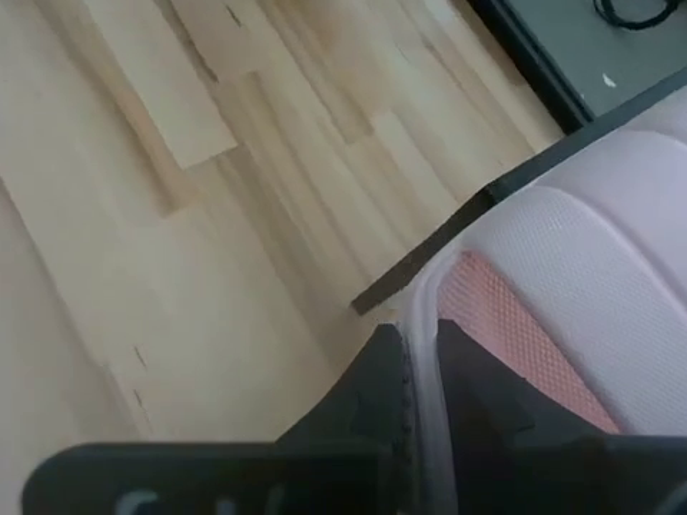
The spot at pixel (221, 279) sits 29.3 cm from the camera.
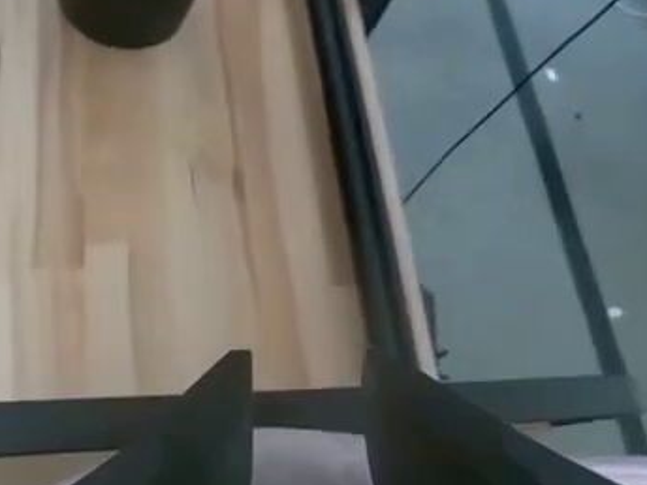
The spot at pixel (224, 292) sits 33.6 cm from the camera.
